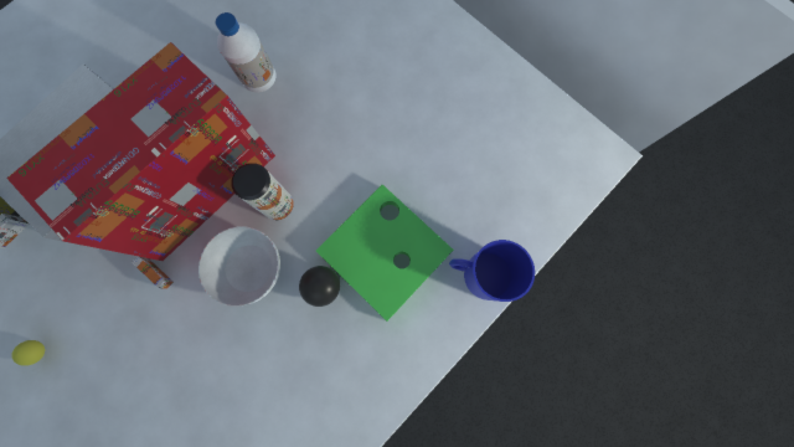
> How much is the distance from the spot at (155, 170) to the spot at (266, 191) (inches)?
~5 inches
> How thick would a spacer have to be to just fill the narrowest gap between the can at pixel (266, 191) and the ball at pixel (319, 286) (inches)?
~4 inches
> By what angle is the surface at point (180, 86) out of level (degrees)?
~0 deg
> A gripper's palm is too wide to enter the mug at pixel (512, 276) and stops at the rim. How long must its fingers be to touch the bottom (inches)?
~4 inches
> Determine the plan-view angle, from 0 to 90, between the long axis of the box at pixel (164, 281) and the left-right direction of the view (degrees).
~40 deg
